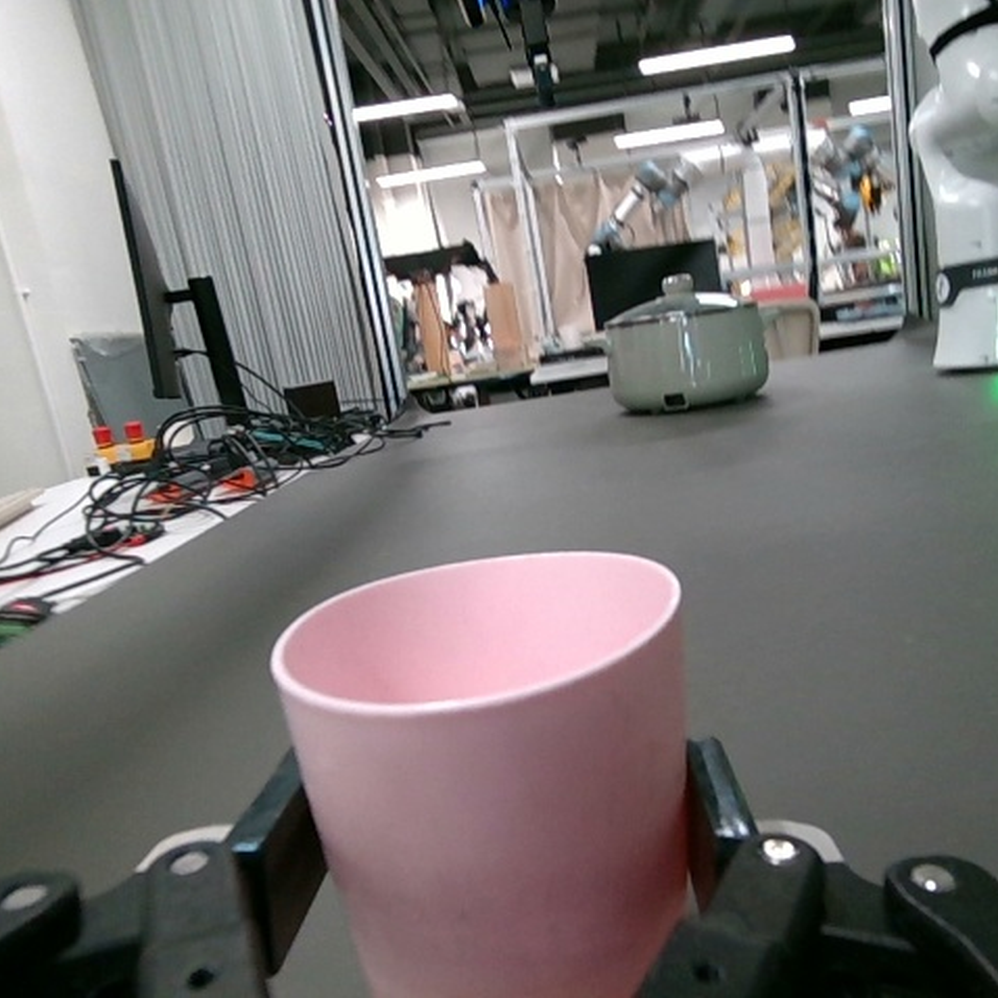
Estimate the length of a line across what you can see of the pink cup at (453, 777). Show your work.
Real size ≈ 5.9 cm
Edges: (303, 779), (683, 774)
Size in pixels = √((683 − 303)² + (779 − 774)²) = 380 px
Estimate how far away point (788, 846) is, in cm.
11.3
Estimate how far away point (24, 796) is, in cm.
33.4
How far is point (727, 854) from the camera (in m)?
0.119
